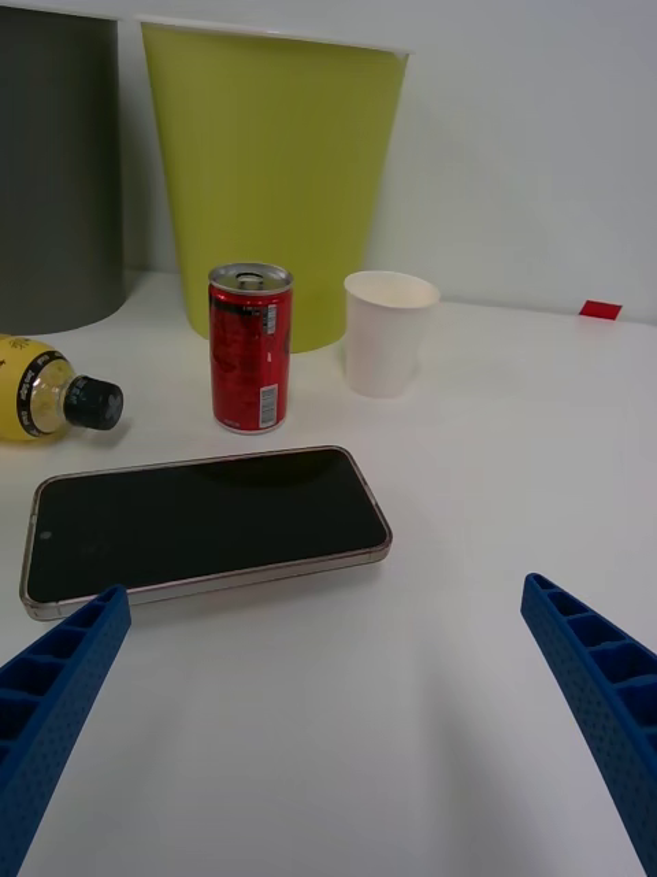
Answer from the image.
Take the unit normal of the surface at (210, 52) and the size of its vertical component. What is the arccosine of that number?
76 deg
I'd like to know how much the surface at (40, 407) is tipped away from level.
80 deg
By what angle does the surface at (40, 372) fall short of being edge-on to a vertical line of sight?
43 deg
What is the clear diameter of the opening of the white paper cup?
6 centimeters
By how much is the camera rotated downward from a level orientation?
36 deg
